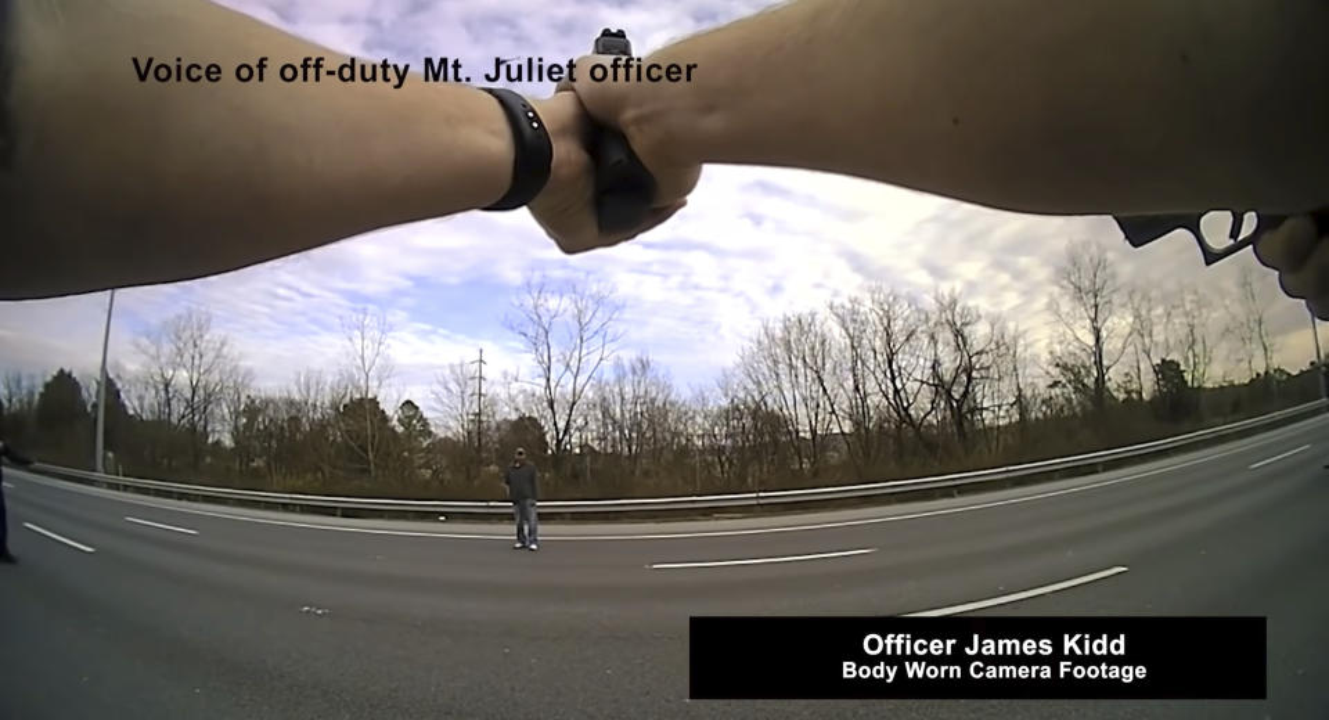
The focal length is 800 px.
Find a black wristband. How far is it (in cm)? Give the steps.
Location: (526, 150)
Opposite edges: (518, 94), (528, 201)
Apparent size = sqrt((528 - 518)^2 + (201 - 94)^2) = 107 px
Actual size ≈ 6.8 cm
Distance from the camera = focal length * actual size / apparent size = 800 * 6.8 / 107 = 50.8 cm
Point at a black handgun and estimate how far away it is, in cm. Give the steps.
Location: (619, 162)
Opposite edges: (608, 28), (623, 230)
Apparent size = sqrt((623 - 608)^2 + (230 - 28)^2) = 203 px
Actual size ≈ 13.5 cm
Distance from the camera = focal length * actual size / apparent size = 800 * 13.5 / 203 = 53.2 cm
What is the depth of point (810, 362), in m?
0.53
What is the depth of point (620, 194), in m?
0.54
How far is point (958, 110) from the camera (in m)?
0.35
